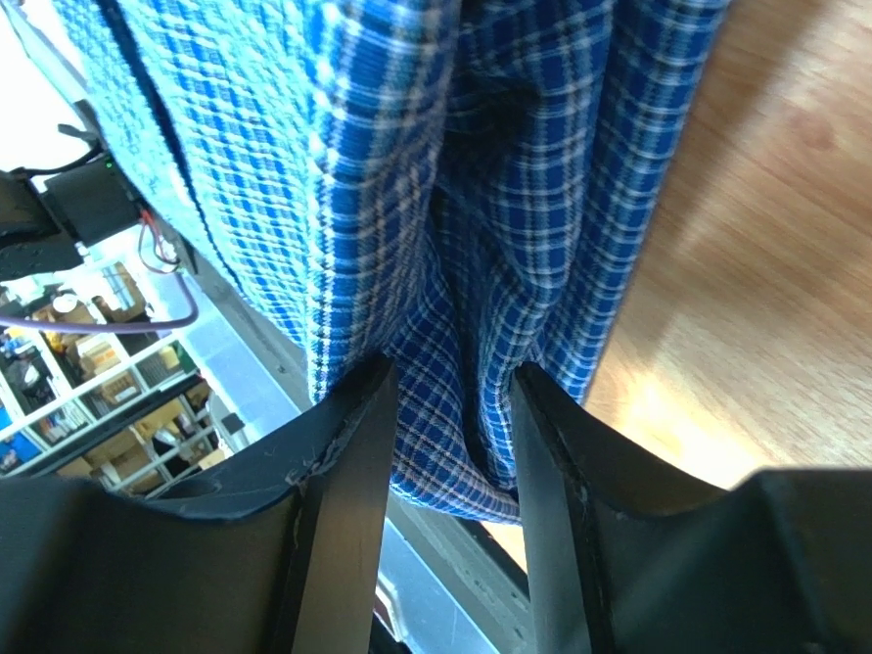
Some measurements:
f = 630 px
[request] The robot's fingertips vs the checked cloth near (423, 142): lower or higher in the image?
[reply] lower
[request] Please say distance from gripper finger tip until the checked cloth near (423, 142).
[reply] 68 mm
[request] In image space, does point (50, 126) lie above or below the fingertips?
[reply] above
